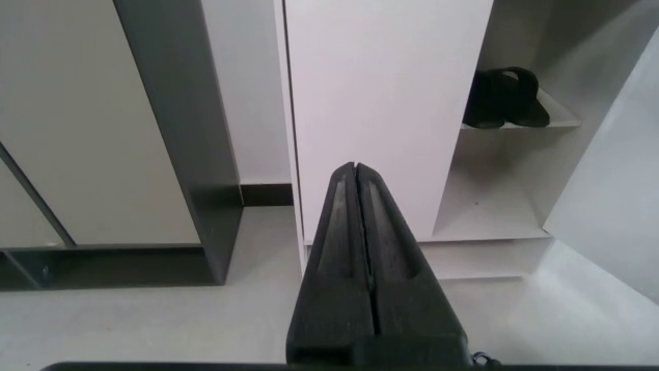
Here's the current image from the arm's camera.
1. From the camera, how far is the shelf @ (563,115)?
A) 36.2 centimeters
B) 56.5 centimeters
C) 23.2 centimeters
B
2. Guess how far the black slippers @ (511,96) is from the lens.
A) 58.2 centimeters
B) 27.4 centimeters
C) 123.5 centimeters
A
3. The surface at (328,49) or the surface at (556,114): which one is nearer the camera?
A) the surface at (556,114)
B) the surface at (328,49)
B
4. Is the surface at (271,219) or is the surface at (573,351) the farther one from the camera?
A) the surface at (573,351)
B) the surface at (271,219)
B
5. Could you check which is nearer to the camera, the surface at (135,189) or the surface at (140,123)?
A) the surface at (135,189)
B) the surface at (140,123)
B
6. For this image, determine the depth of the surface at (575,148).
A) 101.7 centimeters
B) 55.2 centimeters
C) 16.3 centimeters
D) 30.0 centimeters
B
